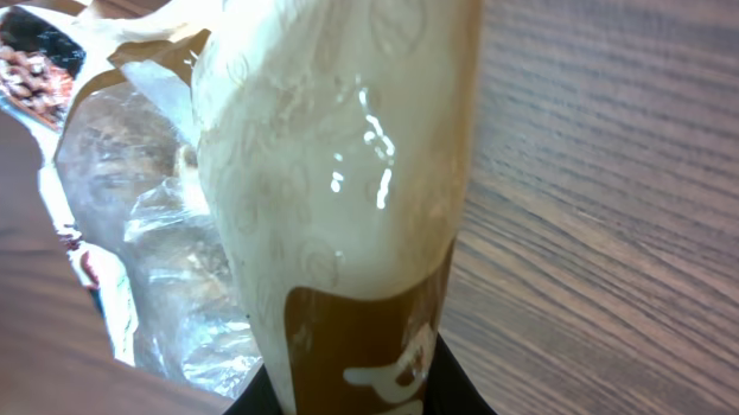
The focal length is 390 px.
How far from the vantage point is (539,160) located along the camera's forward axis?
18.7 cm

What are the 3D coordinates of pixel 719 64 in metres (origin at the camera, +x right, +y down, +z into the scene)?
(0.155, -0.063, 0.169)

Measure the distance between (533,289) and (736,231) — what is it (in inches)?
3.64

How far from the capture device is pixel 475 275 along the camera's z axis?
20.0 centimetres

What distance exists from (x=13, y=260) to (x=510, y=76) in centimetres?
32.9

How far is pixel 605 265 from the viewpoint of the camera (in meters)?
0.187

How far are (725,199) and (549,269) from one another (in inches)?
3.23

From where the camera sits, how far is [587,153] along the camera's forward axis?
183 mm

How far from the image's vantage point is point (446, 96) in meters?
0.187

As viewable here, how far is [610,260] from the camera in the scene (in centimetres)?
18.7

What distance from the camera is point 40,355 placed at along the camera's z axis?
0.259m

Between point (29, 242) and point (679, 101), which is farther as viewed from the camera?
point (29, 242)

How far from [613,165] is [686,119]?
0.036 meters

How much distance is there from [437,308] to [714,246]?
0.434ft

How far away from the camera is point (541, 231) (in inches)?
7.52

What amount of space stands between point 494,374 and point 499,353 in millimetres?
12

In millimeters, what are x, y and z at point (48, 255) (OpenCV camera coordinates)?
(-210, 31, 249)

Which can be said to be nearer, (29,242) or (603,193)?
(603,193)

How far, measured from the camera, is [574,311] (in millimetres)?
193

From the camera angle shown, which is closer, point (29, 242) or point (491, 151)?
point (491, 151)

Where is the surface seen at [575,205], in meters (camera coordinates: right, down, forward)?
(0.100, -0.001, 0.187)
